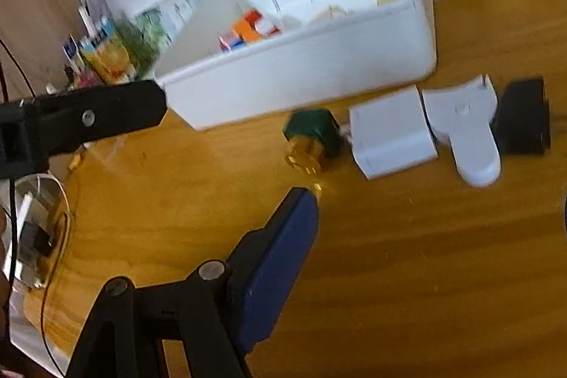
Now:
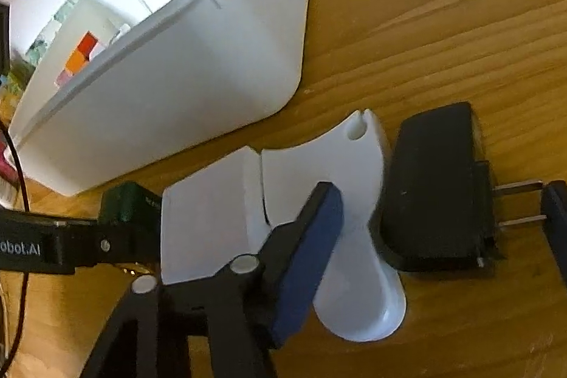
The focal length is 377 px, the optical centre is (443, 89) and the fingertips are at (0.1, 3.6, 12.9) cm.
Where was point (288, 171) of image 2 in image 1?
[441, 103]
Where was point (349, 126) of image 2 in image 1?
[477, 82]
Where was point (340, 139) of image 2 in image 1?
[473, 88]
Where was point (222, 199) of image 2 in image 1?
[403, 114]
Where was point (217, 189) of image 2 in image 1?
[398, 109]
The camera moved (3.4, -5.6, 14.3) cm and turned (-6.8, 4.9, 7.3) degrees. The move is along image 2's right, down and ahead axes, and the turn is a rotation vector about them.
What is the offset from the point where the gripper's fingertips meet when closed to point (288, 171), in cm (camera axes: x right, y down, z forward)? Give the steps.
In image 1: (441, 103)
Lens distortion: too large to triangulate
Depth: about 13.7 cm
Right of the camera: about -6.1 cm
Down from the camera: about 3.2 cm
Offset = (right, down, depth) - fingertips = (-6.1, 3.2, 13.7) - (0.1, 3.6, 12.9) = (-6.2, -0.4, 0.8) cm
If I closed now, would that point be between the fingertips? no
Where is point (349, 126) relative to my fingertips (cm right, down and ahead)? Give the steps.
In image 1: (477, 82)
Lens distortion: small
Corrected for the turn = (477, 82) rotated by (6.8, -4.9, -7.3) degrees = (441, 35)
Disparity in x = 441 - 349 = 92 px
Pixels from centre = 441 - 443 = -2 px
Depth = (focal length * move right - pixels from centre * move ahead) / disparity = (377 * 3.4 - (-2) * 14.3) / 92 = (1281.8 - (-28.6)) / 92 = 1310.4 / 92 = 14.2 cm
Right of the camera = (x - centre x) * depth / focal length = (349 - 443) * 14.2 / 377 = -3.5 cm
Down from the camera = (y - centre y) * depth / focal length = (126 - 89) * 14.2 / 377 = 1.4 cm
Offset = (right, down, depth) - fingertips = (-3.5, 1.4, 14.2) - (0.1, 3.6, 12.9) = (-3.6, -2.2, 1.3) cm
If I closed now, would that point be between the fingertips? no
